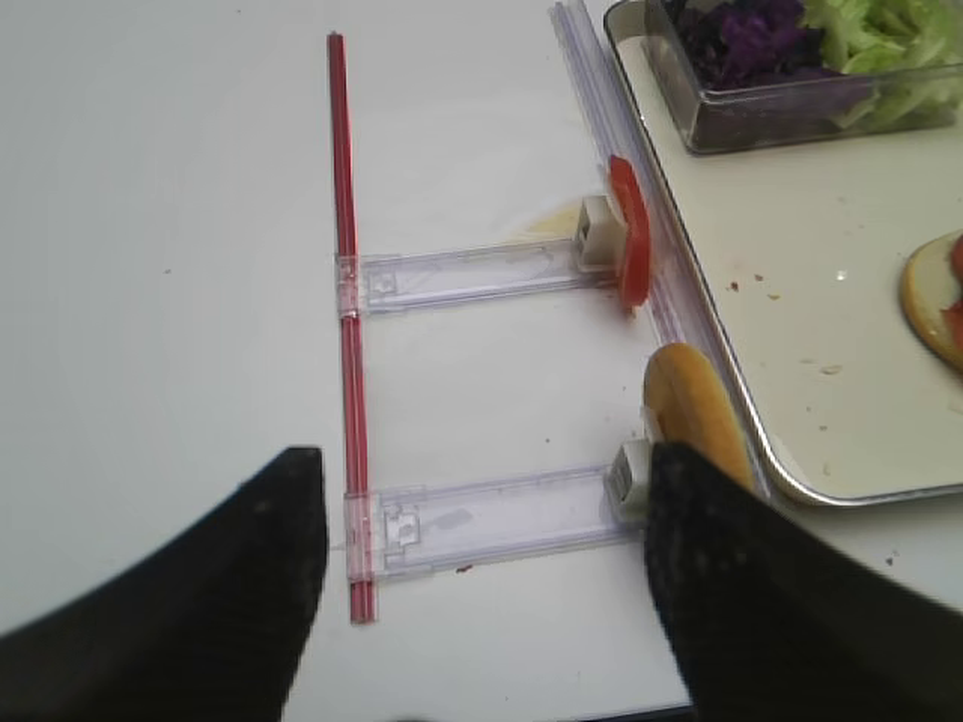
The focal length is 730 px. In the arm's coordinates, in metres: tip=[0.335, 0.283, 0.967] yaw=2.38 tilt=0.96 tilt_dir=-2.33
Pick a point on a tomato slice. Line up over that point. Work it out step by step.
Tomato slice: at (632, 248)
Spot straight below the gripper: (482, 688)
Offset right in the picture: about 0.073 m
Offset up in the picture: about 0.183 m
Picture right, in the arm's axes = (cos(yaw), sin(yaw)) = (cos(2.38), sin(2.38)) = (-0.724, 0.690)
Picture up, in the arm's axes = (-sin(yaw), cos(yaw)) = (-0.690, -0.724)
Move = offset right * picture right + offset up * picture up = 0.073 * (-0.724, 0.690) + 0.183 * (-0.690, -0.724) = (-0.179, -0.082) m
Goal = tip + move = (0.335, 0.283) + (-0.179, -0.082) = (0.156, 0.201) m
Length of the move = sqrt((-0.179)^2 + (-0.082)^2) = 0.197 m
Lined up already (within 0.02 m)? 0.197 >= 0.02, so no
